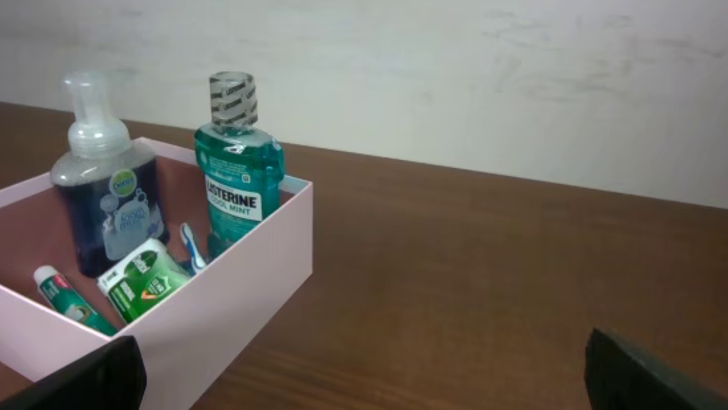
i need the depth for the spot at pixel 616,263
43.4 centimeters

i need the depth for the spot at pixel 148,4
62.0 centimeters

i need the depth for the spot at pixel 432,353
31.8 centimeters

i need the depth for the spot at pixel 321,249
42.7 centimeters

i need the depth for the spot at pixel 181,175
38.9 centimeters

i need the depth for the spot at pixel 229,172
31.4 centimeters

